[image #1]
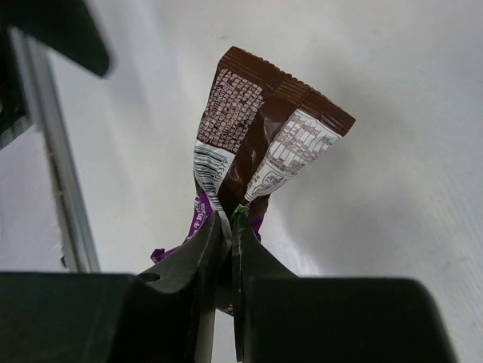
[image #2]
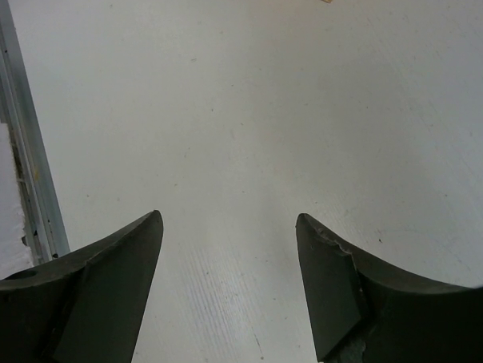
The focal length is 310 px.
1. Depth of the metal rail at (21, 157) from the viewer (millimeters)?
374
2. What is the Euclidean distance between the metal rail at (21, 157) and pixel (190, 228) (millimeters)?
234
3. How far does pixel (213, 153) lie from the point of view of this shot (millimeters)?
328
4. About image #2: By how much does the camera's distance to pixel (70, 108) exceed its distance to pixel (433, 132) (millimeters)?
79
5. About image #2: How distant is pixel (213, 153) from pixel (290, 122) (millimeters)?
86
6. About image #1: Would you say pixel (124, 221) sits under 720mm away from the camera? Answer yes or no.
yes
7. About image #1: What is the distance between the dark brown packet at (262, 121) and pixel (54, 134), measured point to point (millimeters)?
321
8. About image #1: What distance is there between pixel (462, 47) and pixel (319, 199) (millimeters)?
128
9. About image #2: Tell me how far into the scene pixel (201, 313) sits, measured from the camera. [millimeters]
295
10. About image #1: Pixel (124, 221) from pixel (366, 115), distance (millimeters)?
229
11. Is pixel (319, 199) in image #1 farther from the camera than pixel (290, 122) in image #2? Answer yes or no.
no
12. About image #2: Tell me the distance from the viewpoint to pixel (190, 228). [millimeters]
315
